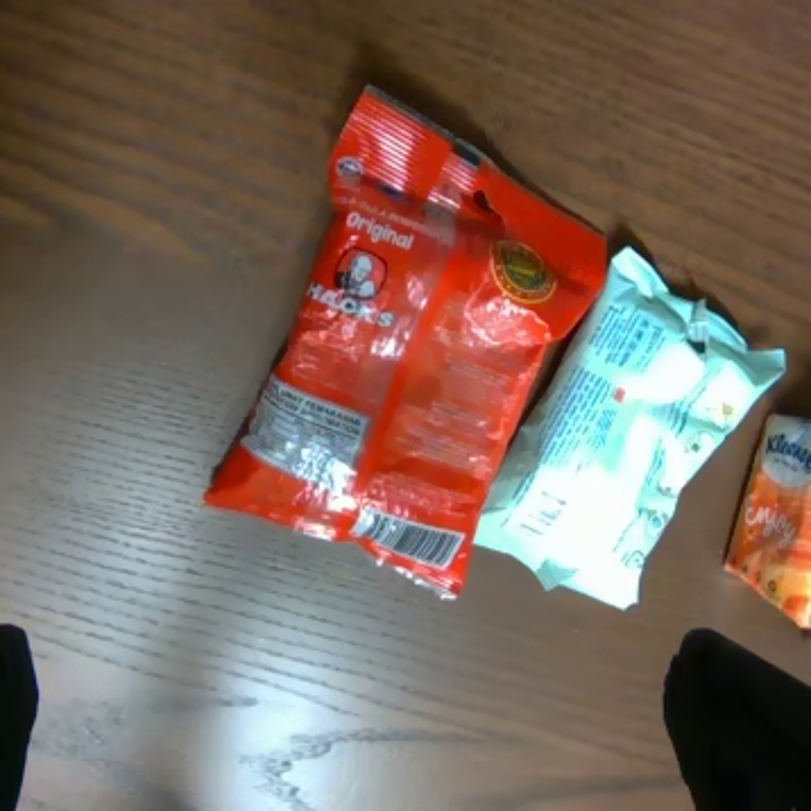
[request] If the goal is to get the pale green packet seen at (626, 431) farther from the photo's vertical midline, should I tap its left or right side?
[reply] Left
[request] If the camera wanted to lean toward the pale green packet seen at (626, 431), which way would it lean, right or left?
[reply] Right
